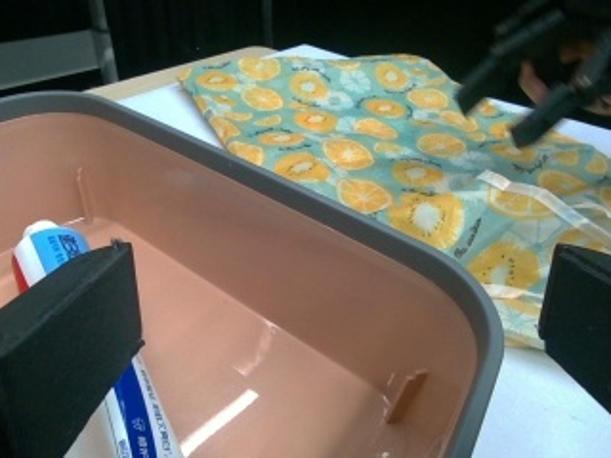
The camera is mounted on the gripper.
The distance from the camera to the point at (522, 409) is 21 cm.
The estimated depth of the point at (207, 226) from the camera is 23 cm.
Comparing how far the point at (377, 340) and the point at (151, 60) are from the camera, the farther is the point at (151, 60).
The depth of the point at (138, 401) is 17 cm.
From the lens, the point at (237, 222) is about 21 cm away.
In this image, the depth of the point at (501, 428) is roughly 20 cm.
